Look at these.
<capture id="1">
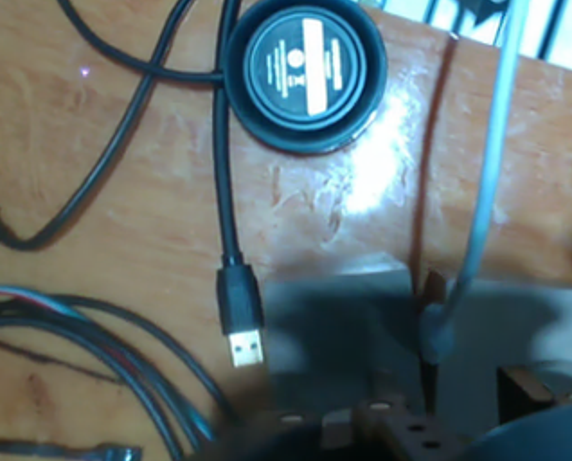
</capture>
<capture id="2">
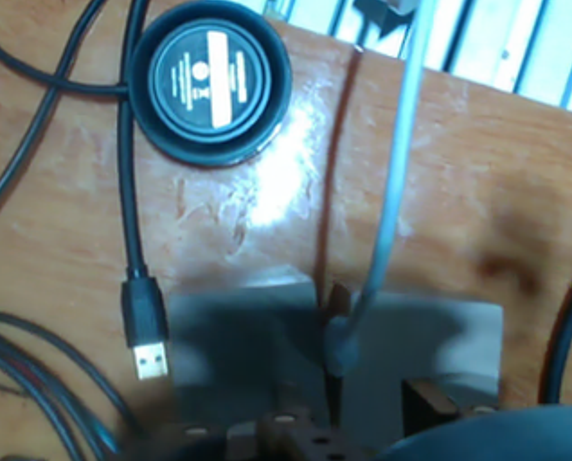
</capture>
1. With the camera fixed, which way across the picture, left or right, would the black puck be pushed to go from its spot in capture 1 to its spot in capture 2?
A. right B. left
B
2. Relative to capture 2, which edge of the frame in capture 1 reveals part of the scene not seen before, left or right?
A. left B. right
A
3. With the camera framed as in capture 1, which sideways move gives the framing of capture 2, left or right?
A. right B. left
A
